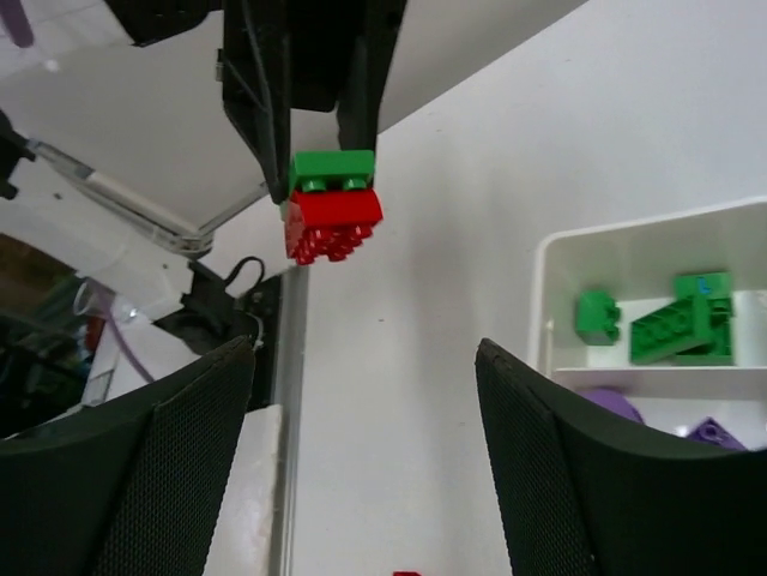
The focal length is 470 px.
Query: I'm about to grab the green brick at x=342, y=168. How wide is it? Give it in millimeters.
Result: 14
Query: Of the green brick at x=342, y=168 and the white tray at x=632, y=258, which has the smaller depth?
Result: green brick
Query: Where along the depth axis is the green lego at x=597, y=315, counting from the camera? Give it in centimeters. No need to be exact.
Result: 34
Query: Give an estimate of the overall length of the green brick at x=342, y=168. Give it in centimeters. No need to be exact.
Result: 3
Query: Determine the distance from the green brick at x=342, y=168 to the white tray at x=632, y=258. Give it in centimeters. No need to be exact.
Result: 23
